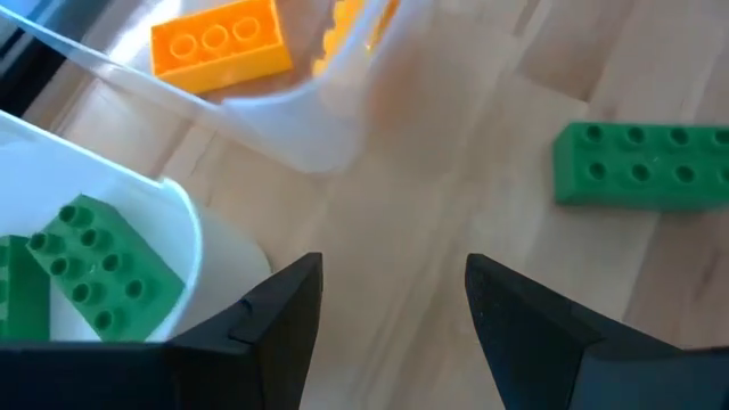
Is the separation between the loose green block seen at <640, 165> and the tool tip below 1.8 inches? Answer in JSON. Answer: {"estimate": false}
